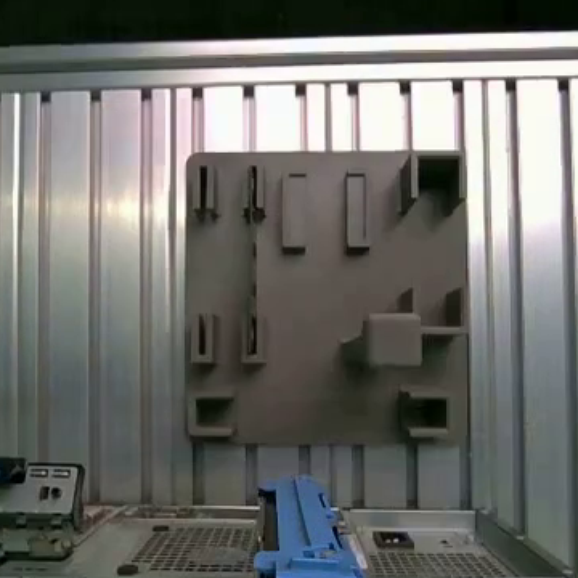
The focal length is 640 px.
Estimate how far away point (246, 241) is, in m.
0.47
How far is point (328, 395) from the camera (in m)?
0.47
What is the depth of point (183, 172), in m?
0.48
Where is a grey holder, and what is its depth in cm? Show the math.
Location: (325, 296)
Edge pixels: (326, 154), (326, 442)
Apparent size = 442 - 154 = 288 px
True size ≈ 21.3 cm
Distance = focal length · true size / apparent size = 640 · 21.3 / 288 = 47.3 cm
